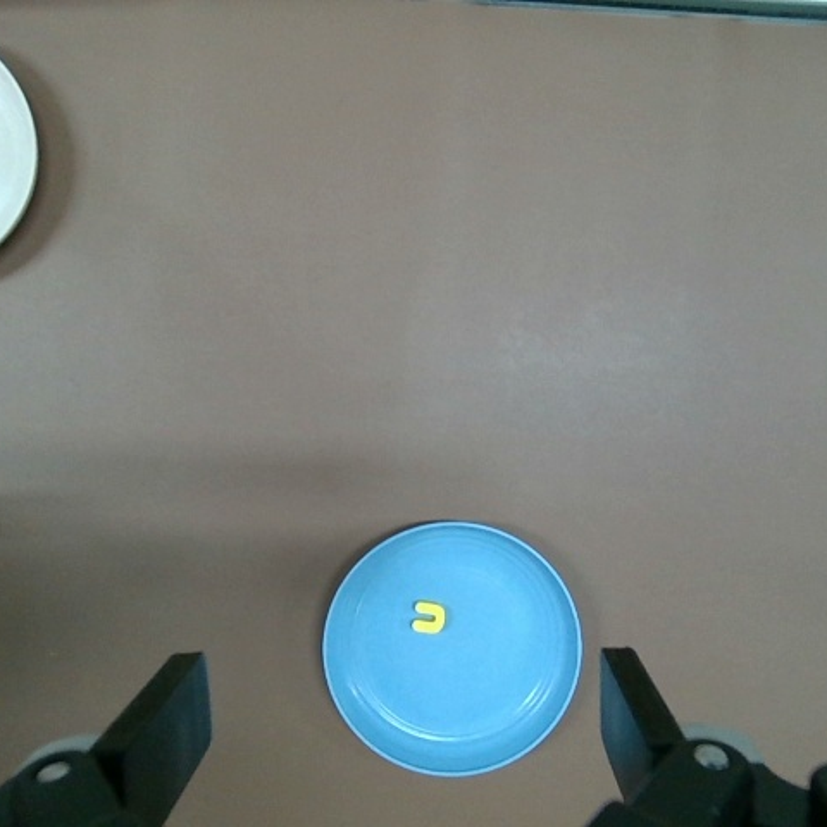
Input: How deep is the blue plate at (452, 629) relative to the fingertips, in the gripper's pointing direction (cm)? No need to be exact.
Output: 35 centimeters
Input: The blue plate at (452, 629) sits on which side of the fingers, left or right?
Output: right
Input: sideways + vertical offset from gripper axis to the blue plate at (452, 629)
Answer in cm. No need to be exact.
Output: 2 centimeters right, 15 centimeters down
